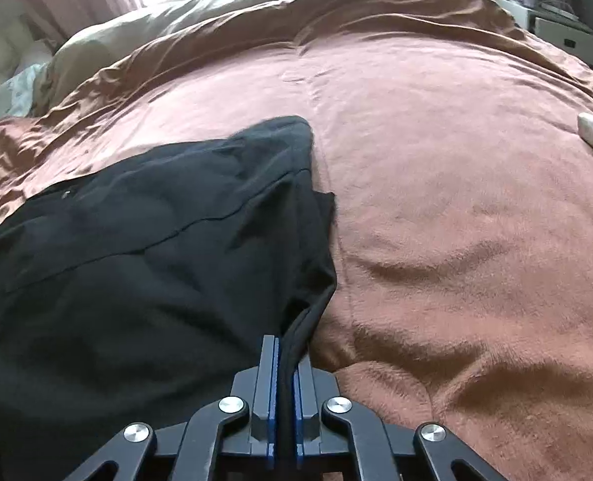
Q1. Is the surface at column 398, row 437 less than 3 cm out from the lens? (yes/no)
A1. No.

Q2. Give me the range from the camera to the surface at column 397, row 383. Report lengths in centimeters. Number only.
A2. 11.4

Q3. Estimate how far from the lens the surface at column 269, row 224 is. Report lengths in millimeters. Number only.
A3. 167

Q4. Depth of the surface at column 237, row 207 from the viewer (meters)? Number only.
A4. 0.176

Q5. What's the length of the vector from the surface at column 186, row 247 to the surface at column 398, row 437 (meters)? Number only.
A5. 0.139

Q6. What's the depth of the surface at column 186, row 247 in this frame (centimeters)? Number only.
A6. 16.6

